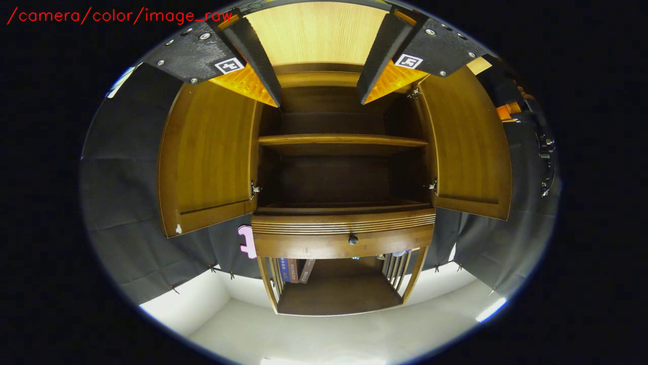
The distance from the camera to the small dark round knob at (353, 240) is 42cm.
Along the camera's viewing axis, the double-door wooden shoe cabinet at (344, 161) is 88cm out.
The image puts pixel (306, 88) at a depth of 61cm.
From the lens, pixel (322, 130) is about 89cm away.
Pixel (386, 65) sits 7cm from the camera.
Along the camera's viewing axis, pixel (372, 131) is 88cm out.
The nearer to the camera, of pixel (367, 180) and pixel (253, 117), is pixel (253, 117).
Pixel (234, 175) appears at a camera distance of 36cm.
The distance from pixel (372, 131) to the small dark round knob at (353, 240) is 72cm.
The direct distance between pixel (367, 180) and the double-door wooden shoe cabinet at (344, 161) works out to 18cm.
